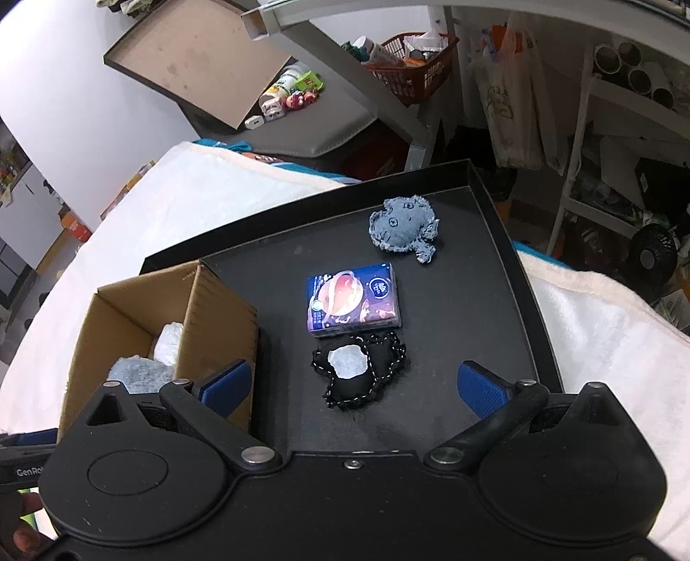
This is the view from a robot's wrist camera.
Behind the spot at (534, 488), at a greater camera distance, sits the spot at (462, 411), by 15.0 cm.
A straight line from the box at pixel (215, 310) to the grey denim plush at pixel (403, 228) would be 16.0 cm long.
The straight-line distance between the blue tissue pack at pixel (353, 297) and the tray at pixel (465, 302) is 8.4 cm.
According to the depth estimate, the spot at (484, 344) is 21.1 cm from the camera.
